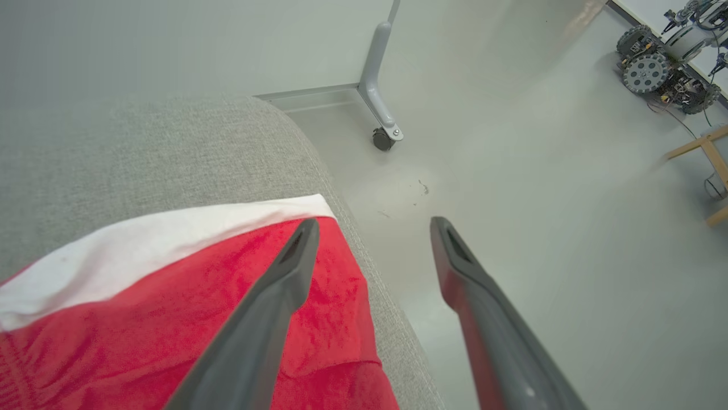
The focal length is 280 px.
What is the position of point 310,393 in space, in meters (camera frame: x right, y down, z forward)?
(-0.031, 0.111, 0.163)

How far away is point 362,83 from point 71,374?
773 millimetres

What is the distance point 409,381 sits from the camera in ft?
0.685

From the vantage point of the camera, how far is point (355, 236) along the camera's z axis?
25.4cm

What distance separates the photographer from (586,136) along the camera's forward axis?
1.123 m

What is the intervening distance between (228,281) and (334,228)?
8.8 centimetres

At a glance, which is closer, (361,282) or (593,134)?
(361,282)

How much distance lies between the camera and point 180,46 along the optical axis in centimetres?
48.4

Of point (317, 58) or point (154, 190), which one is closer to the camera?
point (154, 190)

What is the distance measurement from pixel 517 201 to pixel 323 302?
2.653 feet

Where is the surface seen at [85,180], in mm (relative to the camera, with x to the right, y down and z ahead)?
(-176, -15, 172)

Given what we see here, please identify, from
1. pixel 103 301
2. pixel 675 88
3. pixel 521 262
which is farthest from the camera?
pixel 675 88

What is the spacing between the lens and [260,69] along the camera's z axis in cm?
59.9

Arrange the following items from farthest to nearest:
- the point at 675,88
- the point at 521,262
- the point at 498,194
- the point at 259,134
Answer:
the point at 675,88 → the point at 498,194 → the point at 521,262 → the point at 259,134

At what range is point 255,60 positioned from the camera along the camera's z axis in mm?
573

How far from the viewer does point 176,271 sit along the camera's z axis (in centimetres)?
16.4

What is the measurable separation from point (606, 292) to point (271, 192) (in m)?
0.945

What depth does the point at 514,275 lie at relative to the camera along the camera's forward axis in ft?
2.288

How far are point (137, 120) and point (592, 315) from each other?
96.4cm

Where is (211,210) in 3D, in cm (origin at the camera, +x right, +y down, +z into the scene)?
(-10.1, 0.4, 18.8)

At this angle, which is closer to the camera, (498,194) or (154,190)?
(154,190)

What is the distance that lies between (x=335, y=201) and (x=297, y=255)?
16.8 cm

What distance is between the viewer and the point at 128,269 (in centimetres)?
15.6
